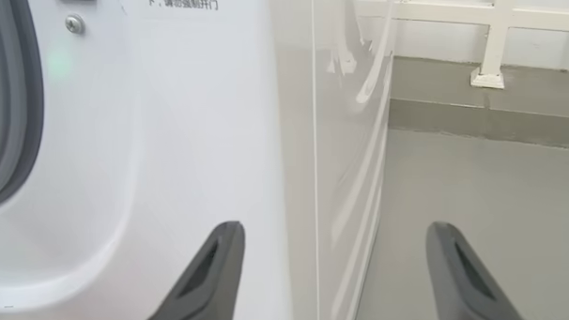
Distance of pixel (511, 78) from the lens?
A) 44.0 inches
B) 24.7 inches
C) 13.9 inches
A
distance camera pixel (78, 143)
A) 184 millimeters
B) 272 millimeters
B
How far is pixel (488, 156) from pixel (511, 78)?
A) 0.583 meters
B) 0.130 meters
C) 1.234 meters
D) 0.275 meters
D
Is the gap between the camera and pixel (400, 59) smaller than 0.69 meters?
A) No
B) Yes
A
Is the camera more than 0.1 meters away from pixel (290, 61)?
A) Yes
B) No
A
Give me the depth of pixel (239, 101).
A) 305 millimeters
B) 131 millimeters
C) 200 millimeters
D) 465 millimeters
C
